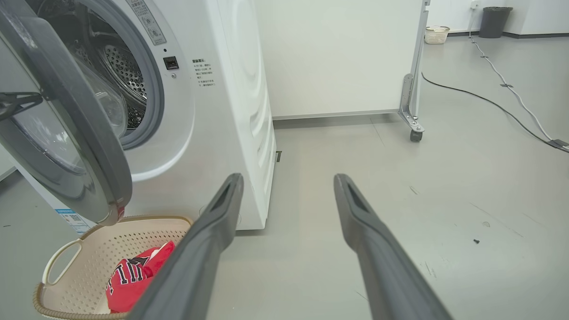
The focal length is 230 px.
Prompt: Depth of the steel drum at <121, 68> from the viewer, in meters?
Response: 0.829

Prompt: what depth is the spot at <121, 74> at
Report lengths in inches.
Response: 33.0

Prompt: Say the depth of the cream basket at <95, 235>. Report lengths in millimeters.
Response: 533

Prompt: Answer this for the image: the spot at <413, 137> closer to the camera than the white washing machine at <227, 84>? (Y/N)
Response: N

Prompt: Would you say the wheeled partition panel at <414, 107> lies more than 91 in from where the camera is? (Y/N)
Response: N

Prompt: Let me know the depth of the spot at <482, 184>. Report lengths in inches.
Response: 28.8

